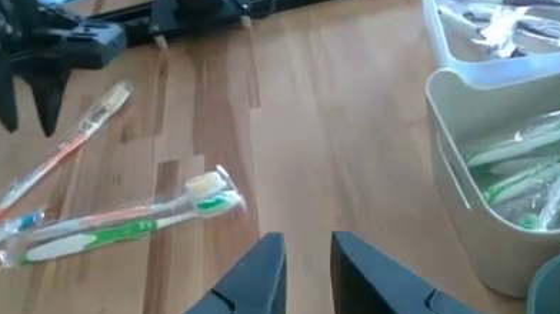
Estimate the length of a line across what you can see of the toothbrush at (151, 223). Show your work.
Actual size ~ 18.6 cm
Edge pixels: (20, 261), (241, 198)
Size in pixels = sqrt((241 - 20)**2 + (261 - 198)**2) = 230 px
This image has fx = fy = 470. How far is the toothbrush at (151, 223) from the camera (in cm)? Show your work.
Depth = focal length * actual size / size in pixels = 470 * 18.6 / 230 = 38.0 cm
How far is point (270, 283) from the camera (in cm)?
7.7
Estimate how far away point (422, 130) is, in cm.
38.5
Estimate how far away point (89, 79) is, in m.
0.55
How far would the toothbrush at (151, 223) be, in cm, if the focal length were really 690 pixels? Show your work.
Depth = focal length * actual size / size in pixels = 690 * 18.6 / 230 = 55.8 cm
